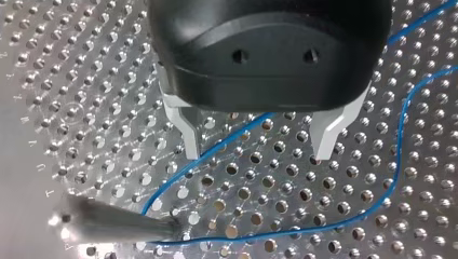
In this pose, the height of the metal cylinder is 15.6 cm.
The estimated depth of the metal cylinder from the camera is 7.9 cm.
